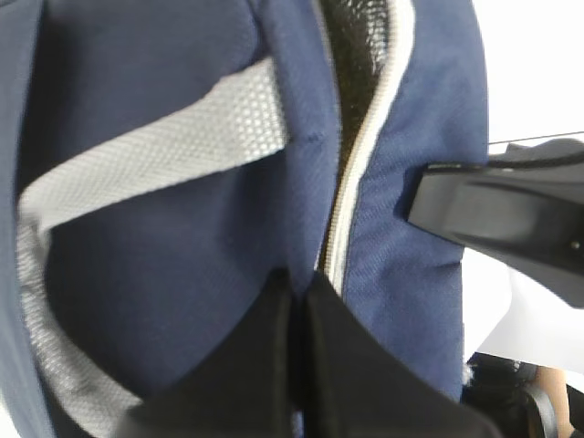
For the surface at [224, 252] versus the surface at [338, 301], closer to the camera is the surface at [338, 301].
